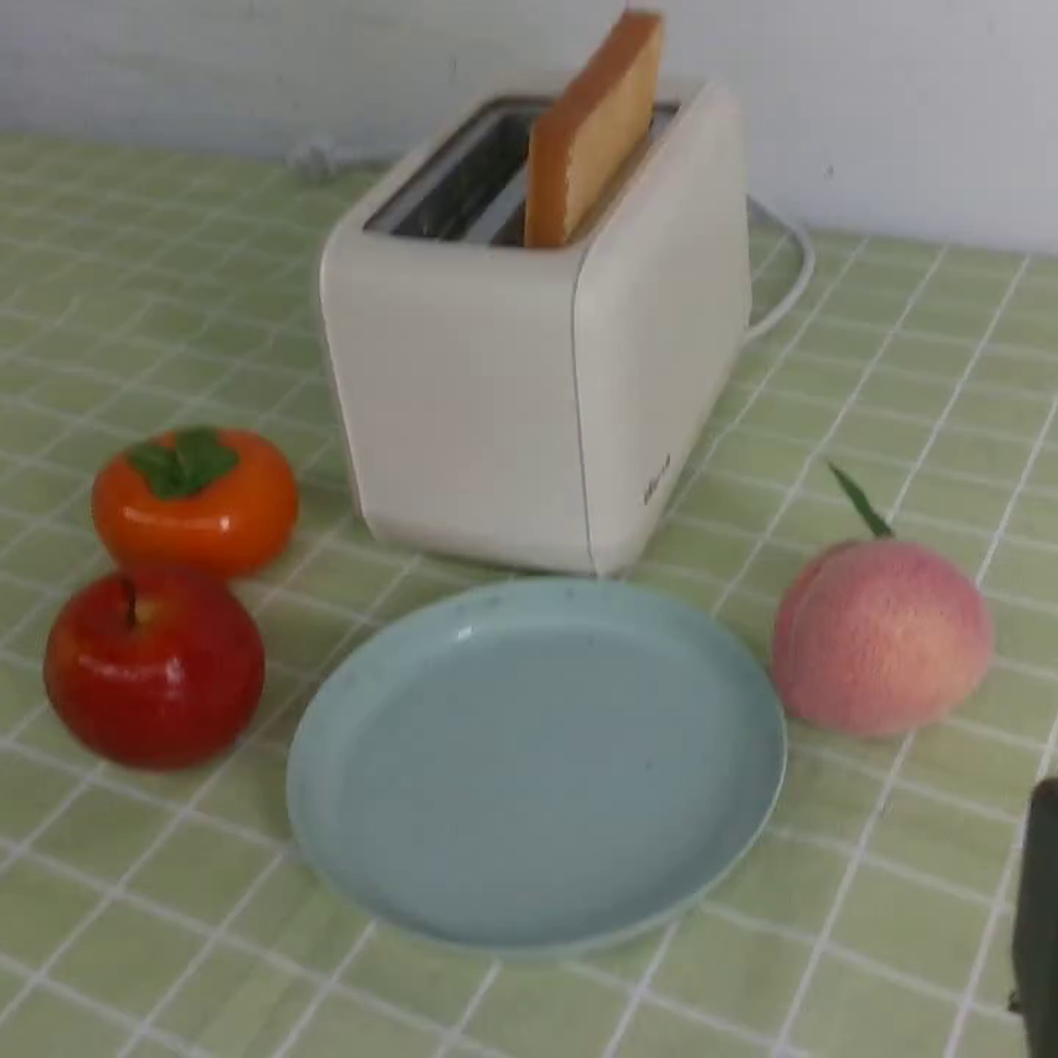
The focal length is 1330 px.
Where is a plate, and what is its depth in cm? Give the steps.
Pixel: (535, 763)
Edge pixels: (287, 774), (786, 753)
Size in pixels = √((786 − 287)² + (774 − 753)²) = 499 px
Physical size ≈ 19.0 cm
Depth = focal length × physical size / size in pixels = 1330 × 19.0 / 499 = 50.6 cm
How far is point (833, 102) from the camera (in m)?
0.795
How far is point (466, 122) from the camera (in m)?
0.609
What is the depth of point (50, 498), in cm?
71.5
